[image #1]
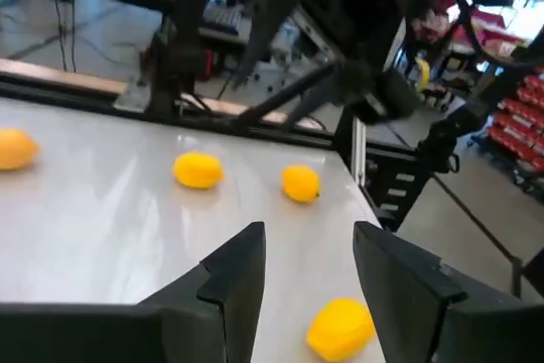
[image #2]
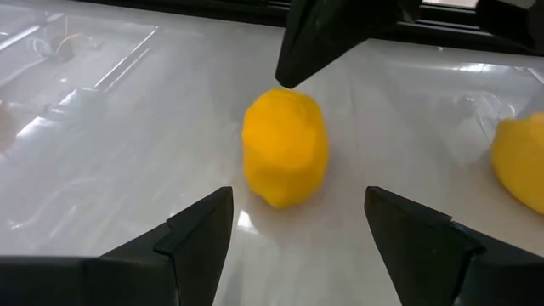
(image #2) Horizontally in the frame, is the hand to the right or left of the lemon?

left

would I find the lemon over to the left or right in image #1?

left

